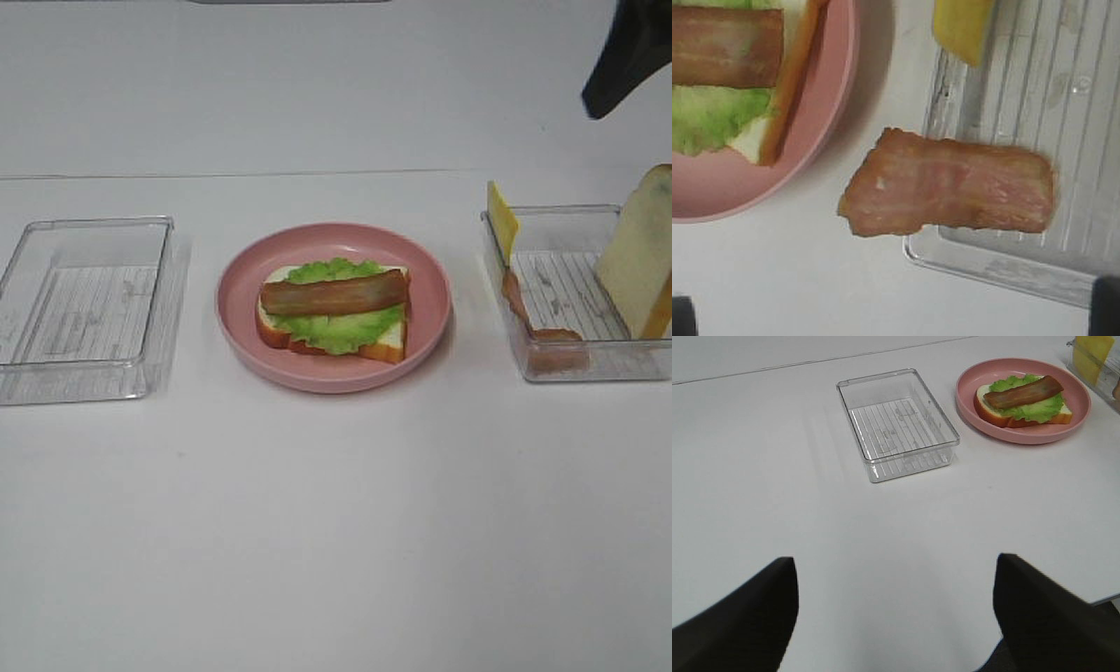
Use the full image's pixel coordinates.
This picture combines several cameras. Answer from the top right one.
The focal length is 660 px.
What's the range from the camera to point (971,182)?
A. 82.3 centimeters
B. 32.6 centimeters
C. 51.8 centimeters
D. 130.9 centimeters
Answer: B
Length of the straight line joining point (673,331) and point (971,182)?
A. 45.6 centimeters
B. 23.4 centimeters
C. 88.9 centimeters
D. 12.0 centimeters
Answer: B
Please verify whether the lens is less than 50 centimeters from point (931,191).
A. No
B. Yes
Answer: B
